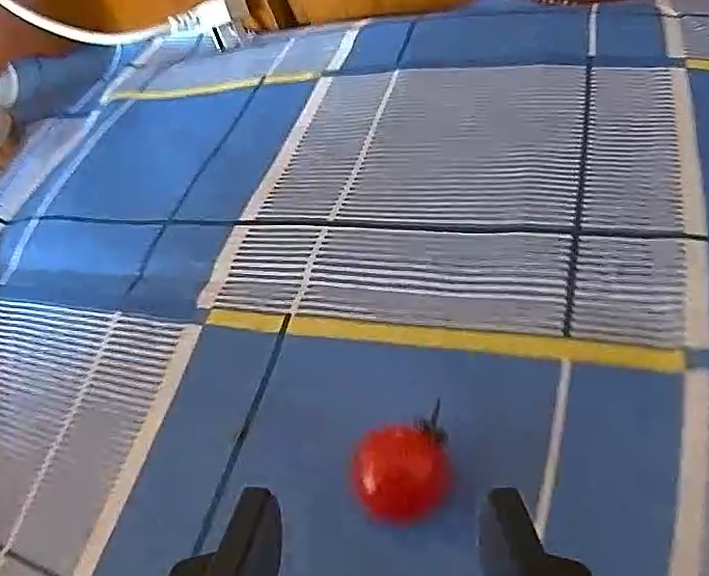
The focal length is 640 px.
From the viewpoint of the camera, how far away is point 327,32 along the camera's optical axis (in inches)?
13.94

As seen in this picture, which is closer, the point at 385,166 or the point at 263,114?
the point at 385,166

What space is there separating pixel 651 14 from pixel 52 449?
0.336m

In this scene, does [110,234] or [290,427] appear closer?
[290,427]

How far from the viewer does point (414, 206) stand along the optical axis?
0.238 m

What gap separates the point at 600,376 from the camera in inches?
6.78

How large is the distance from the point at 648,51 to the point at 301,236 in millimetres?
181

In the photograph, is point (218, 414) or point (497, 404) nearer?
point (497, 404)

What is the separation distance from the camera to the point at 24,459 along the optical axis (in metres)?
0.214

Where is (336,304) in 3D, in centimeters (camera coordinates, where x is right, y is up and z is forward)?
(-0.6, -0.6, 21.9)

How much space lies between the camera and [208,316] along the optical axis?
0.766ft

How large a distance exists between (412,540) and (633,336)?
3.44 inches

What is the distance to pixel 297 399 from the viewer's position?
7.84 inches

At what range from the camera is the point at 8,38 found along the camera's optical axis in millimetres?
469

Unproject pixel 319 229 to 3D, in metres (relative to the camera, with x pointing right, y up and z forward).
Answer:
(-0.014, 0.022, 0.245)

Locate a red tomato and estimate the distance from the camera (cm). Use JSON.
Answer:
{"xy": [400, 468], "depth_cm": 15.4}

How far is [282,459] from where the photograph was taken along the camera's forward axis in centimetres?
18.6

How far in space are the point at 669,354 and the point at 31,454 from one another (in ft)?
0.734
